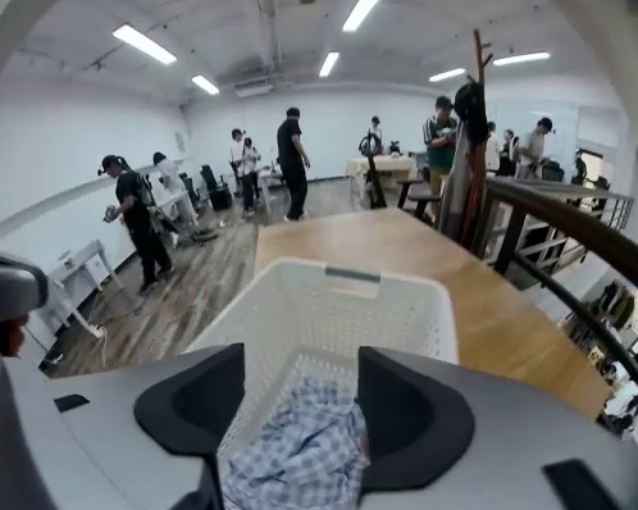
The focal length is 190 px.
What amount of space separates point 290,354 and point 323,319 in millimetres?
107

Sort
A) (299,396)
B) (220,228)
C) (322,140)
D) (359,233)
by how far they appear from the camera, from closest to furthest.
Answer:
(299,396), (359,233), (220,228), (322,140)

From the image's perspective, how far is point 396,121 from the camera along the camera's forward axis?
5.013 meters

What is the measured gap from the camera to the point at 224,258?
240.5cm

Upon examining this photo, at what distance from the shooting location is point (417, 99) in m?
4.639

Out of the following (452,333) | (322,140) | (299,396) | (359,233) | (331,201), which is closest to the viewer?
(452,333)

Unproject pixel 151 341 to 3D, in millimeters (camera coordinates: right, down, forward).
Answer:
(-1497, 804, 1295)

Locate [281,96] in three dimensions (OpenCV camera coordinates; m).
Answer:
(-0.933, -4.266, 4.228)

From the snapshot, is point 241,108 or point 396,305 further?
point 241,108

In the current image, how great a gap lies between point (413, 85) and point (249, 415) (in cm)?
695.6

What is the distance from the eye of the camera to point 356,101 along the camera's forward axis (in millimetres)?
4752

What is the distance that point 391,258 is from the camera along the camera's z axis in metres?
0.663

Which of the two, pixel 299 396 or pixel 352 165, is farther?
pixel 352 165

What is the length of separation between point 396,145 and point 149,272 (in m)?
6.789

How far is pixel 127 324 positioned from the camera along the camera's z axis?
4.649 ft

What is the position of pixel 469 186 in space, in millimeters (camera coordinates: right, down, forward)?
(828, -366, 888)

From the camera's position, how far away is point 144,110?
245.5 centimetres

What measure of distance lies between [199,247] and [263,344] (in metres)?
3.059

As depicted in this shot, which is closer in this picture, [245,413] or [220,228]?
[245,413]

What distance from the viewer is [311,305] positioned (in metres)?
0.318

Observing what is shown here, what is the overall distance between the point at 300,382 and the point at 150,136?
5114mm

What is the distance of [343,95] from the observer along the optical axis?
4.638m

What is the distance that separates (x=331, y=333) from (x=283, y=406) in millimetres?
157
